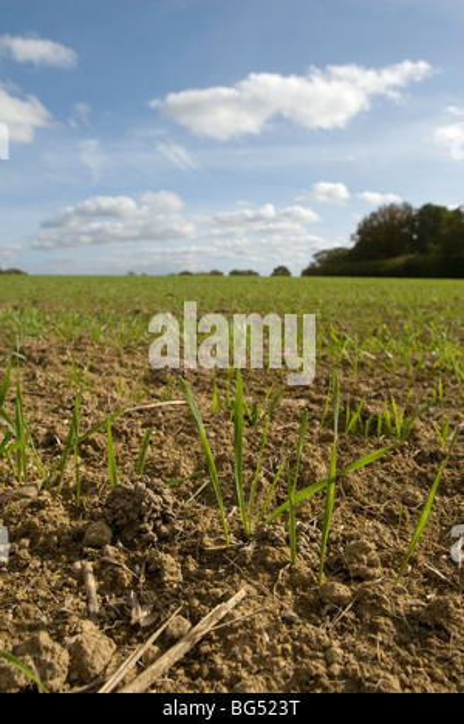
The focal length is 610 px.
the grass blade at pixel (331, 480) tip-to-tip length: 10.8 cm
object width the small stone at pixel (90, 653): 2.6 cm
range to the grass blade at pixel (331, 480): 30.4 cm
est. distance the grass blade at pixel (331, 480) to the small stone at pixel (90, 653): 13.9 cm
